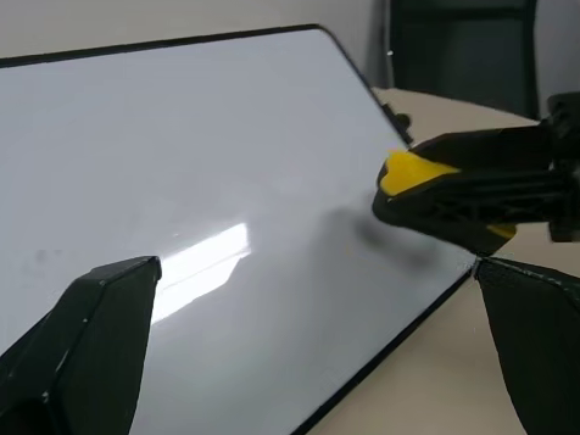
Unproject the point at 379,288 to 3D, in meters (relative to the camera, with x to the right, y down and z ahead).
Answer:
(0.046, 0.037, 0.249)

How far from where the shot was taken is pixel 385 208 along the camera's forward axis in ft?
0.75

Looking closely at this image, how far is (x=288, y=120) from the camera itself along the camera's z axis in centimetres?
27.4

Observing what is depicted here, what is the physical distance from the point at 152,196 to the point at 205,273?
0.134 ft

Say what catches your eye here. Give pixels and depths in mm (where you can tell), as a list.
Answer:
- dark chair (463, 11)
- eraser (414, 169): 232 mm

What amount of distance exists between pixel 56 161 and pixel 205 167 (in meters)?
0.07

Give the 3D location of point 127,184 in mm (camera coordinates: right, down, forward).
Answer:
(-70, -14, 207)

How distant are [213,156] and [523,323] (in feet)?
0.58

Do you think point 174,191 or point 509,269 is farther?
point 174,191

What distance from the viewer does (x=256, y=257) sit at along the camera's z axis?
0.728 ft

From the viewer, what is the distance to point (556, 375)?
0.08m

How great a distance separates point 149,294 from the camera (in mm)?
98

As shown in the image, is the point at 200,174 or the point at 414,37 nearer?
the point at 200,174

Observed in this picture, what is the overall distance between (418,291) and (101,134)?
0.584ft

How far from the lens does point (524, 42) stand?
1.04m

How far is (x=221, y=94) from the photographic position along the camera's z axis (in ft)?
0.85

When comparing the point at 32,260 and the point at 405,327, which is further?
the point at 405,327

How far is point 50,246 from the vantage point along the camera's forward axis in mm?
179
